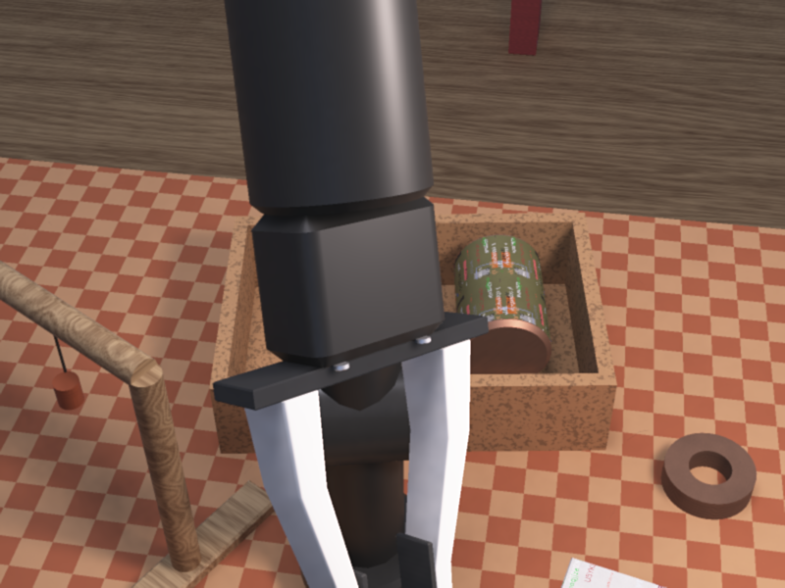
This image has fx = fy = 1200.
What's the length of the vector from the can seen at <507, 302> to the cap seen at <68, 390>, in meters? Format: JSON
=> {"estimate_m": 0.347}
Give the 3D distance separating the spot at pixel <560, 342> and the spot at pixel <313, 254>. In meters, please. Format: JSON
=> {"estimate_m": 0.695}
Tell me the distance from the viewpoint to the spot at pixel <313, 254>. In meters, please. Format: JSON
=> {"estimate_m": 0.339}
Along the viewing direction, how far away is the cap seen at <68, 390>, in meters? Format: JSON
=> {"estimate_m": 0.783}
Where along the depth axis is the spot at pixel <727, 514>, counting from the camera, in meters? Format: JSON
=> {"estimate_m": 0.878}
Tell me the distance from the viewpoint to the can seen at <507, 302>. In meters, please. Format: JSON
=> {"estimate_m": 0.942}
